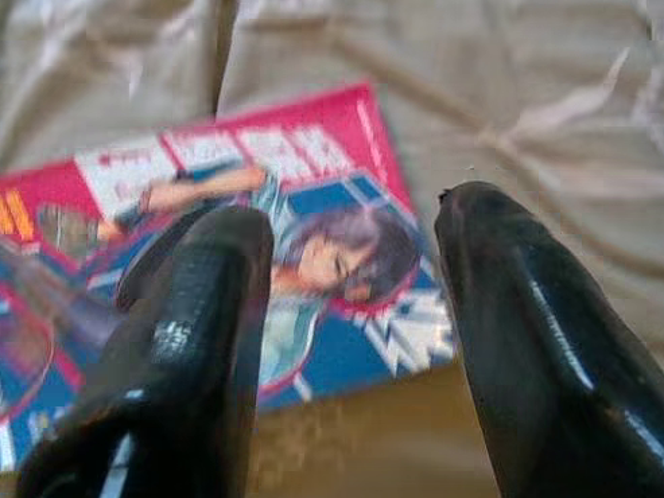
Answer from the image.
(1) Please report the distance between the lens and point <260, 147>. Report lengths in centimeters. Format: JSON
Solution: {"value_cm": 26.6}
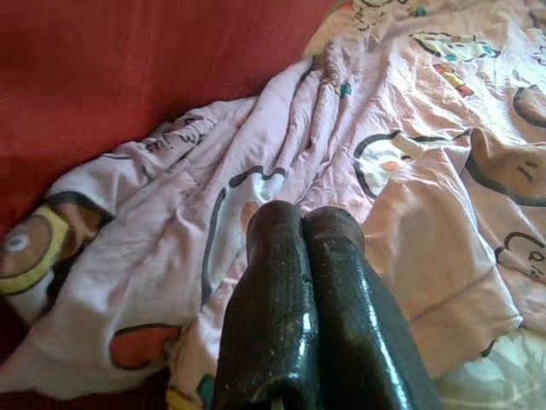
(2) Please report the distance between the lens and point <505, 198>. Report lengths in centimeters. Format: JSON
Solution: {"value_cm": 33.5}
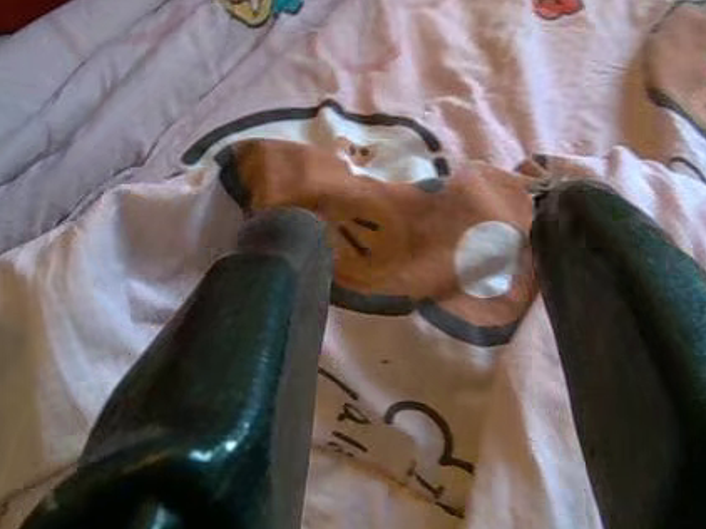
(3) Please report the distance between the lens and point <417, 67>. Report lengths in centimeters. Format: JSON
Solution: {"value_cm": 51.7}
